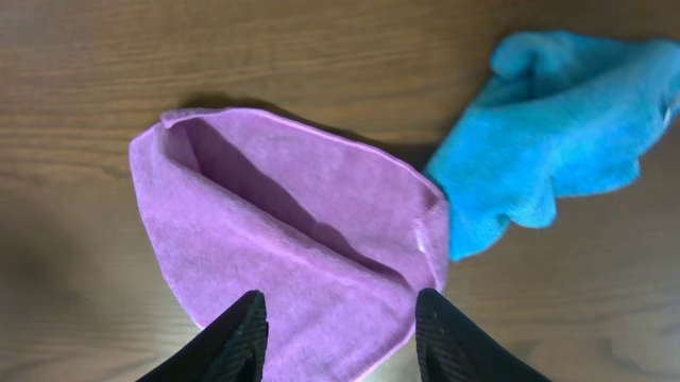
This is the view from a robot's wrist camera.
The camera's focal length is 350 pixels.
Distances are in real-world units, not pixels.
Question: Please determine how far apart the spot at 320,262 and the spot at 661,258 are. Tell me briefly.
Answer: Best guess: 28.9 cm.

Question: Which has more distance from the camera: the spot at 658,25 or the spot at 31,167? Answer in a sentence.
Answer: The more distant is the spot at 31,167.

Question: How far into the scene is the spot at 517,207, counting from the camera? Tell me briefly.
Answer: Approximately 22.3 cm.

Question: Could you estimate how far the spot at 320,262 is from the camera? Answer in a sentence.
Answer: The camera is 30.0 cm from the spot at 320,262.

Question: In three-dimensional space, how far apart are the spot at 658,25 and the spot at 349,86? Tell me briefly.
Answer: Estimated: 25.0 cm.

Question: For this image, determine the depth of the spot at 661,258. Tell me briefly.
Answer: Maybe 28.9 cm.

